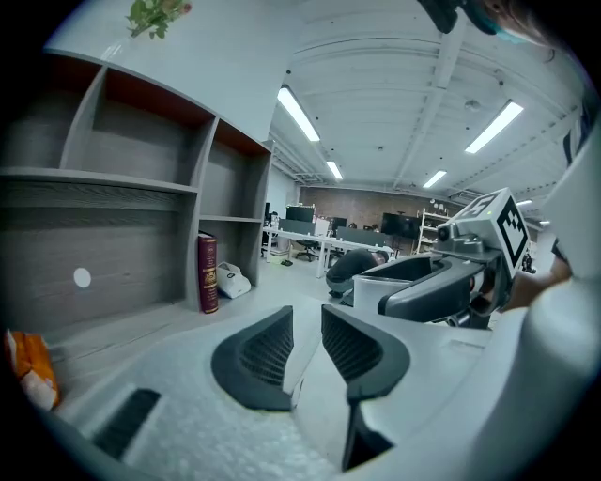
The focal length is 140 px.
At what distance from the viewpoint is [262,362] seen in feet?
0.213

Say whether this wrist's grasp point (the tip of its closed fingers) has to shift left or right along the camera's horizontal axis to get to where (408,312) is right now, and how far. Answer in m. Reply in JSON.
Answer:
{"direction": "right", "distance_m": 0.066}

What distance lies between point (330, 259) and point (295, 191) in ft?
9.320

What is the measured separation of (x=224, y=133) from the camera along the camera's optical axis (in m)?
0.362

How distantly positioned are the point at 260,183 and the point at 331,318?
21.91 inches

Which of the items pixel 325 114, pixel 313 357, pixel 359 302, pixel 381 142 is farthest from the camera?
pixel 381 142

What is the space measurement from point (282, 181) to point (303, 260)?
258.1cm

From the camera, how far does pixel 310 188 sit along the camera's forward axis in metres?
5.024

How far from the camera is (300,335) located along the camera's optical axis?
13.40 inches

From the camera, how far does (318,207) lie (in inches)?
195.10

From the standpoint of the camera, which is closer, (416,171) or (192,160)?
(192,160)

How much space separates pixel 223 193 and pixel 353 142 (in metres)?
3.287

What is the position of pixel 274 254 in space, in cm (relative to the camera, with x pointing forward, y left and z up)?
(320.3, 64.2, -33.1)

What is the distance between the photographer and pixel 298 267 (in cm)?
318.7

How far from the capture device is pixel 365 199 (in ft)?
14.704

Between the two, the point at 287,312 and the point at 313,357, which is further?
the point at 313,357

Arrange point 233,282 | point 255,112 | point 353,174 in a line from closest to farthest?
point 233,282, point 255,112, point 353,174

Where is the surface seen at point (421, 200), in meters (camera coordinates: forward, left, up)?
(3.923, -4.047, 1.341)

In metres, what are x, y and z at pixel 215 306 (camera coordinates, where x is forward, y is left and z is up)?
(0.358, 0.258, -0.199)

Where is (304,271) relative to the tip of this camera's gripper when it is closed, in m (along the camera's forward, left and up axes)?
(2.847, -0.037, -0.632)

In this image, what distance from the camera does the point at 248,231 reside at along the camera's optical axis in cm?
56.9

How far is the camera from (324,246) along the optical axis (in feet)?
9.208

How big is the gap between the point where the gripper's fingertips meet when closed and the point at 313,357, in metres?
0.296

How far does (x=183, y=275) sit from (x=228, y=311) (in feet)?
0.582

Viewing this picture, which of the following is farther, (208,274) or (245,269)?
(245,269)

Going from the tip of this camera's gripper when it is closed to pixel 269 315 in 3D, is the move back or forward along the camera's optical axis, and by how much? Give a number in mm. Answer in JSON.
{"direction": "back", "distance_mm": 26}

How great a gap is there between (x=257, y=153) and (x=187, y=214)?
0.366m
